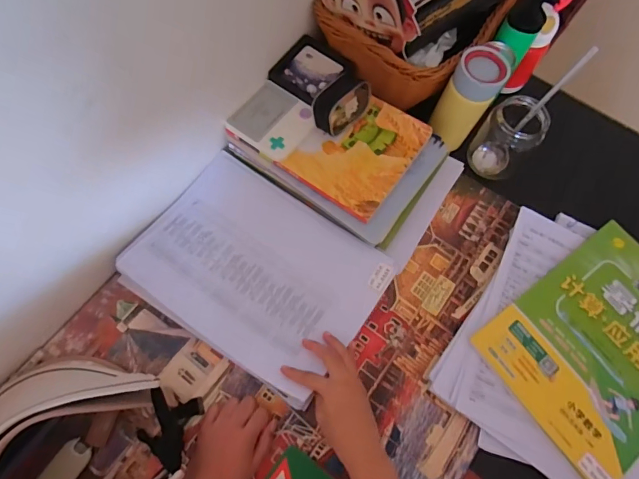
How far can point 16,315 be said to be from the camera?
1.507 feet

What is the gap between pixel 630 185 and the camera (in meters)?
0.690

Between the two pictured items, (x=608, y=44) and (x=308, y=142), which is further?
(x=608, y=44)

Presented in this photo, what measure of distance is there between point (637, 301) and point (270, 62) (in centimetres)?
58.3

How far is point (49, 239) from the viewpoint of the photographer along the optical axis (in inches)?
17.44

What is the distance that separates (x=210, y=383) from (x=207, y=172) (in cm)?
28.2

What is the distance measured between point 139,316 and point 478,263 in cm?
46.2

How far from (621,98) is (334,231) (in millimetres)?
1310

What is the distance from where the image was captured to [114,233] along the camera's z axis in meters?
0.515

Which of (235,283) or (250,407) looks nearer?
(250,407)

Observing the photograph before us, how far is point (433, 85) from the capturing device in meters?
0.555

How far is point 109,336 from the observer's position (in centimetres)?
53.5

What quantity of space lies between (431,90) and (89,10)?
41.1cm

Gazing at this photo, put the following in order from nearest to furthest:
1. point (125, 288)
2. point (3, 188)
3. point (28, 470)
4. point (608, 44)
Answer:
point (3, 188)
point (28, 470)
point (125, 288)
point (608, 44)

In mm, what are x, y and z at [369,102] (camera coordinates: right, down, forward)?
(69, -192, 586)

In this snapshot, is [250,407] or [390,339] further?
[390,339]

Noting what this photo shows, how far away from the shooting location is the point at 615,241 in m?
0.587

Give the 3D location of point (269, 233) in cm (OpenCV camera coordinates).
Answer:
(-6.7, -0.9, 56.9)

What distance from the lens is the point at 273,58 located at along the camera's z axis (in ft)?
1.914

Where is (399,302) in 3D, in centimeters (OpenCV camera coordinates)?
(10.7, 8.4, 56.8)

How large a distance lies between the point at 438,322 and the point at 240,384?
265 millimetres

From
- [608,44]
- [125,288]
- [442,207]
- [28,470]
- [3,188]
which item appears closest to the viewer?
[3,188]

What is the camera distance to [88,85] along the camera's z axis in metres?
0.396
